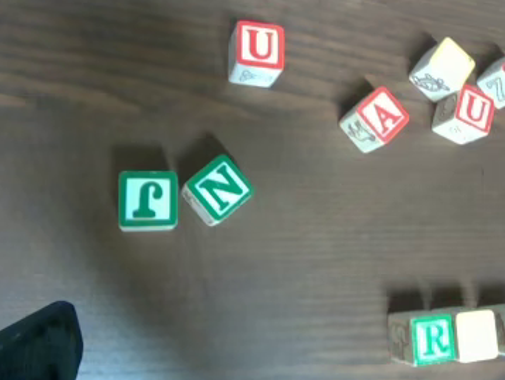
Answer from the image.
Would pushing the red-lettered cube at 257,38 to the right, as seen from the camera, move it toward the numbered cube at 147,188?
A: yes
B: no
B
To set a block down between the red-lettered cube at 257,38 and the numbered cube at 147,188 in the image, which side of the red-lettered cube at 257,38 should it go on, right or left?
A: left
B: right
A
